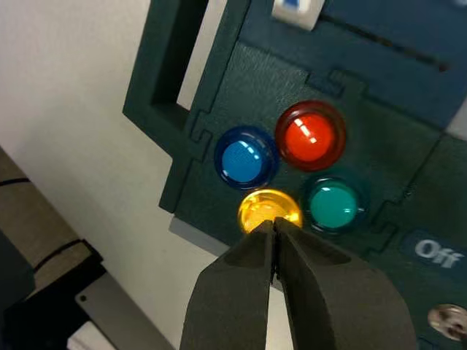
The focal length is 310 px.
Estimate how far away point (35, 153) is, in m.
0.305
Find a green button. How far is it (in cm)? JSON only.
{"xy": [333, 203], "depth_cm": 14.2}
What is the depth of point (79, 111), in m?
0.278
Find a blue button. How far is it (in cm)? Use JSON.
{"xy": [246, 157], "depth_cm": 14.8}
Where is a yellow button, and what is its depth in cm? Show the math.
Position in the image: (269, 208)
Opposite edges: (237, 212), (298, 206)
Size in pixels = √((298 − 237)² + (212 − 206)²) = 61 px
Real size ≈ 3.2 cm
Depth = focal length × real size ÷ size in pixels = 310 × 3.2 ÷ 61 = 16.3 cm
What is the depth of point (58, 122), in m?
0.288
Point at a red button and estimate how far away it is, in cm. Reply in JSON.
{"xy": [309, 135], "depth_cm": 13.8}
